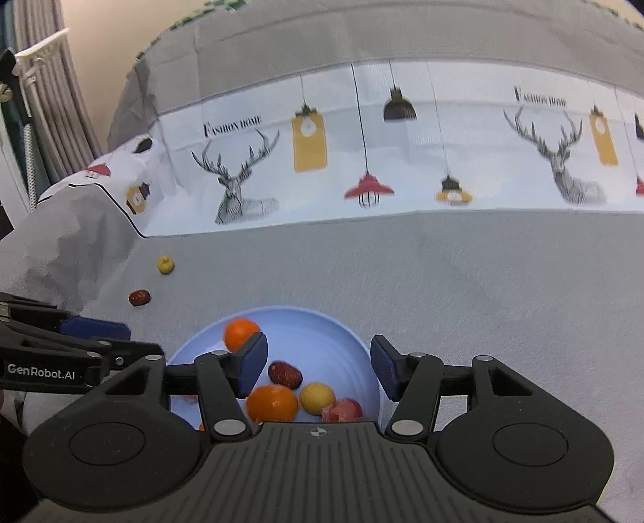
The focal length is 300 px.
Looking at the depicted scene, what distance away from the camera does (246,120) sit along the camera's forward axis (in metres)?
0.528

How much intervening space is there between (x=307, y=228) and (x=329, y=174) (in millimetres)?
125

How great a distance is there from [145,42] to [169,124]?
41.9cm

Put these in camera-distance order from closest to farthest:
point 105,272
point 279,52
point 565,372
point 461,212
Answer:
point 565,372 → point 461,212 → point 105,272 → point 279,52

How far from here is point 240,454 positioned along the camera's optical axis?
0.159 ft

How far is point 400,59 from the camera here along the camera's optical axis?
43.0 cm

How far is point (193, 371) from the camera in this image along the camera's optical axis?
0.086 metres

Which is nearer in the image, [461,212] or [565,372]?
[565,372]

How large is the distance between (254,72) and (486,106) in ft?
1.452

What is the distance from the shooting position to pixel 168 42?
482 mm

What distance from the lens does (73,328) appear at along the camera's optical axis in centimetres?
15.5

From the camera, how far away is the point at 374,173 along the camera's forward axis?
48.2cm

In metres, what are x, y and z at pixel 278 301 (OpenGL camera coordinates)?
(-0.047, -0.035, -0.334)

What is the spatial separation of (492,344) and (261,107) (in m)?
0.545

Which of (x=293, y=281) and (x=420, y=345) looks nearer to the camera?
(x=420, y=345)

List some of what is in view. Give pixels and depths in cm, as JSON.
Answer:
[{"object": "small yellow fruit", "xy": [165, 264], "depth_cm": 41.2}, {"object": "dark red date", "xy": [139, 298], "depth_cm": 36.4}, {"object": "light blue plate", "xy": [314, 322], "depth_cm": 27.3}]

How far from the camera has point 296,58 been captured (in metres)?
0.465

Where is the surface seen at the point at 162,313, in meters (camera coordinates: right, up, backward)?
(-0.206, -0.056, -0.352)
